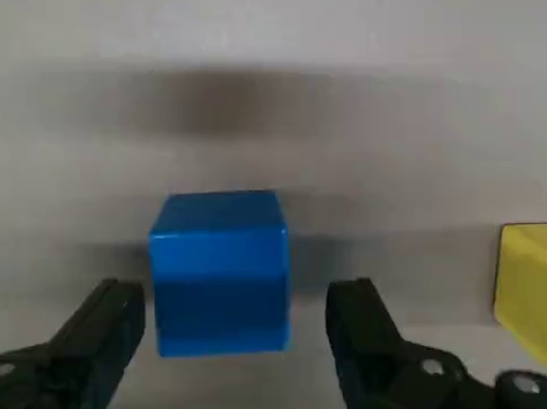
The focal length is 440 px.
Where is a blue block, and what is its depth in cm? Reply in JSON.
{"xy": [219, 243], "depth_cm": 15.4}
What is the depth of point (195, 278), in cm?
15.5
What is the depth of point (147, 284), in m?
0.20
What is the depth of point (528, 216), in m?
0.21
